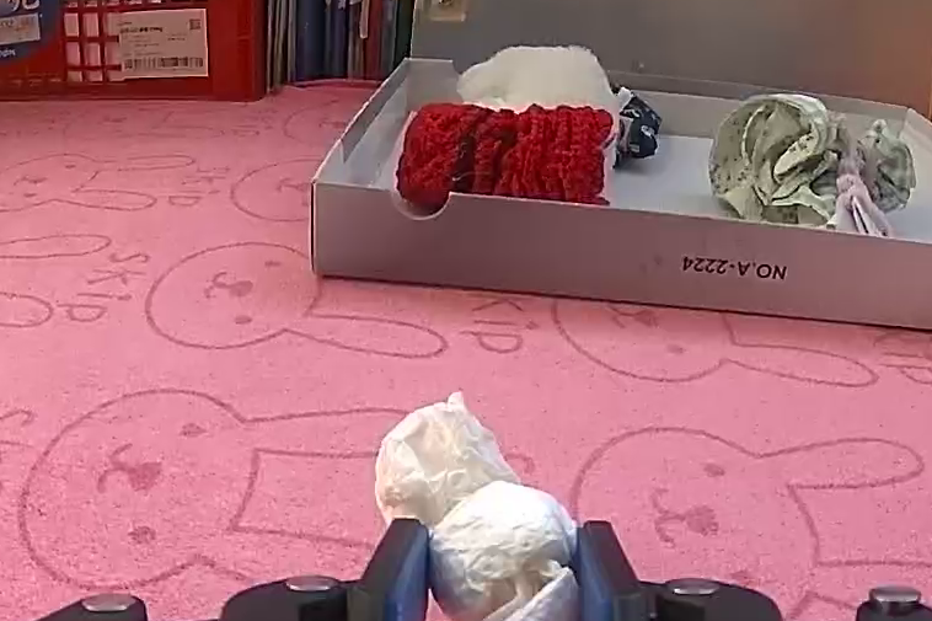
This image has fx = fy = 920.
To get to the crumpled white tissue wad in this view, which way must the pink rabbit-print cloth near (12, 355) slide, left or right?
right
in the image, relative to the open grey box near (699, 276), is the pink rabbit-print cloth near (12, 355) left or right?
left
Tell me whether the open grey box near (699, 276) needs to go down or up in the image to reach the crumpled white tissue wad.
down
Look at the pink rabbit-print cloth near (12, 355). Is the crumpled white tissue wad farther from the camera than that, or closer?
closer
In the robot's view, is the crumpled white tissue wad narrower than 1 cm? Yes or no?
no
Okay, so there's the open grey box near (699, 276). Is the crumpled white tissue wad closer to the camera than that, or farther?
closer
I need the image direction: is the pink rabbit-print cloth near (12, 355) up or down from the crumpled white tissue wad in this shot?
up
